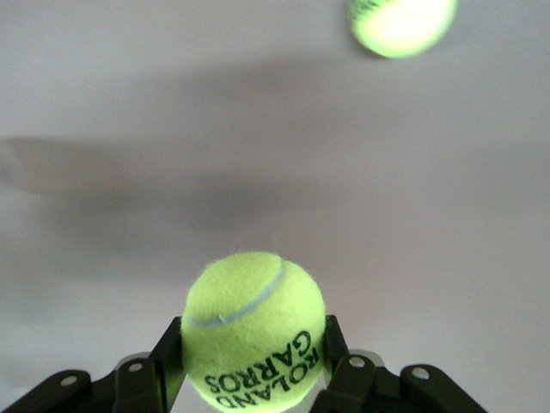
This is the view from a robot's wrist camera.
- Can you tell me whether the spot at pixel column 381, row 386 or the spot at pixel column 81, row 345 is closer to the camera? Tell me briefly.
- The spot at pixel column 381, row 386.
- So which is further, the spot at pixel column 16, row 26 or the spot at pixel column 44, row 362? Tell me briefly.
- That's the spot at pixel column 44, row 362.
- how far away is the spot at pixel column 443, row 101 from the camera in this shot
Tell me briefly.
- Its depth is about 28.8 cm.
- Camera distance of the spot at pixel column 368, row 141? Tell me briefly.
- Depth: 31.4 cm.
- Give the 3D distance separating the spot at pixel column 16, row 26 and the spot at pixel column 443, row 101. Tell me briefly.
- About 40.6 cm, straight-line.
